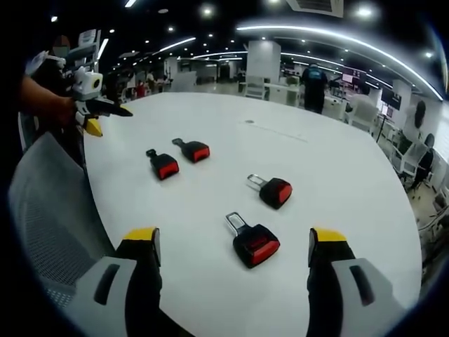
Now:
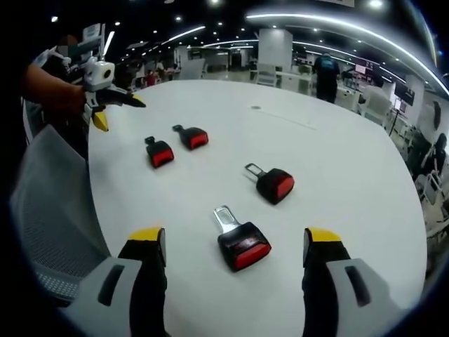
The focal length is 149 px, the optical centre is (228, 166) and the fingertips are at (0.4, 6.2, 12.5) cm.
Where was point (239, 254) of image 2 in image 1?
[255, 251]
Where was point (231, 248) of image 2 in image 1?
[247, 246]
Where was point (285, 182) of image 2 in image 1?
[285, 190]
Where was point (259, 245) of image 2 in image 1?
[271, 242]
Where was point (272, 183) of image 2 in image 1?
[273, 191]
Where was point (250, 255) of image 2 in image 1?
[265, 251]
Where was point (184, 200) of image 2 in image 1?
[194, 209]
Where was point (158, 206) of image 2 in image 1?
[170, 215]
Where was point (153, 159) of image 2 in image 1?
[159, 172]
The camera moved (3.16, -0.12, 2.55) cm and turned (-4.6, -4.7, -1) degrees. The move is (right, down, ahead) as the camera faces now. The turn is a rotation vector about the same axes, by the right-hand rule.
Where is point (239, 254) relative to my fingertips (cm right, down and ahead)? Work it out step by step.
In image 1: (255, 251)
Lens distortion: too large to triangulate
Depth by eye ≈ 13.5 cm
Right of the camera ≈ 1.2 cm
Down from the camera ≈ 9.3 cm
From the fingertips = (right, down, depth) - fingertips = (1.2, 9.3, 13.5) - (0.4, 6.2, 12.5) = (0.8, 3.1, 1.0) cm
Between the fingers? no
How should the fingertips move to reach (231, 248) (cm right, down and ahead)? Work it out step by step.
In image 1: (247, 246)
Lens distortion: too large to triangulate
Depth by eye ≈ 14.1 cm
Right of the camera ≈ 0.3 cm
Down from the camera ≈ 8.9 cm
From the fingertips = (right, down, depth) - fingertips = (0.3, 8.9, 14.1) - (0.4, 6.2, 12.5) = (-0.1, 2.7, 1.6) cm
Between the fingers? no
